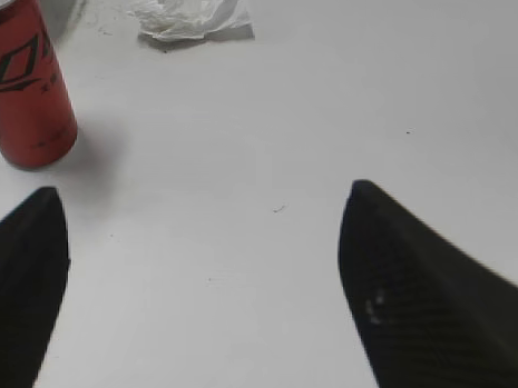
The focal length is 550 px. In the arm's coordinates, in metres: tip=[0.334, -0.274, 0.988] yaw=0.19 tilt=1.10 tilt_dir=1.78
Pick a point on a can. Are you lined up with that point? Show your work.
Can: pixel (8, 69)
Where the gripper would land, going straight down: below the image
Gap right in the image ~ -0.113 m
Gap up in the image ~ 0.158 m
Image right, in the arm's axes = (cos(yaw), sin(yaw)) = (cos(0.19), sin(0.19)) = (0.982, 0.189)
Image up, in the arm's axes = (-sin(yaw), cos(yaw)) = (-0.189, 0.982)
Move = gap right * image right + gap up * image up = -0.113 * (0.982, 0.189) + 0.158 * (-0.189, 0.982) = (-0.141, 0.134) m
Goal = tip + move = (0.334, -0.274) + (-0.141, 0.134) = (0.193, -0.140) m
Length of the move = sqrt((-0.141)**2 + 0.134**2) = 0.195 m
Lined up (within 0.02 m)? 0.195 >= 0.02, so no
